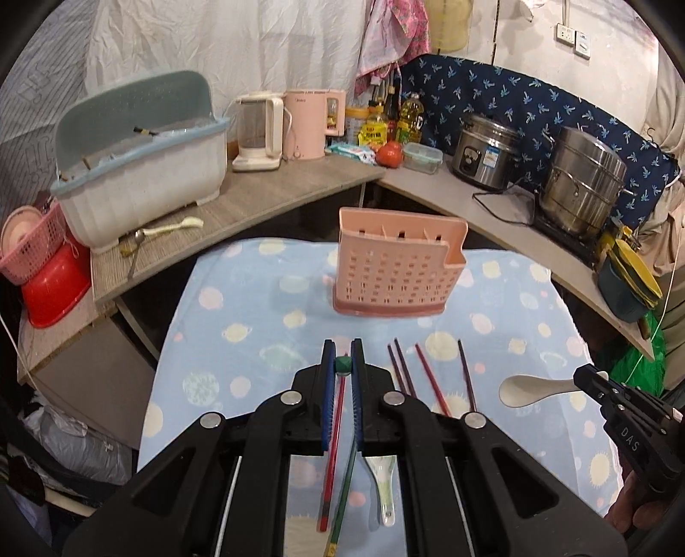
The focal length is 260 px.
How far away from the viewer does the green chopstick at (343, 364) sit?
~11.6 centimetres
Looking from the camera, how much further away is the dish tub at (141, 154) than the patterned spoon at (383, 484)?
~10.5 centimetres
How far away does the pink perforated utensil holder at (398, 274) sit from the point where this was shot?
~35.0 centimetres
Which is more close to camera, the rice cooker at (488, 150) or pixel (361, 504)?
pixel (361, 504)
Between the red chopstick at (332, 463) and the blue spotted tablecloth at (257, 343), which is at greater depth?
the blue spotted tablecloth
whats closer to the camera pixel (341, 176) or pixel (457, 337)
pixel (457, 337)
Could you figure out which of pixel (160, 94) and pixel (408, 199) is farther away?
pixel (408, 199)
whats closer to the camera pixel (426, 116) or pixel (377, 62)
pixel (377, 62)
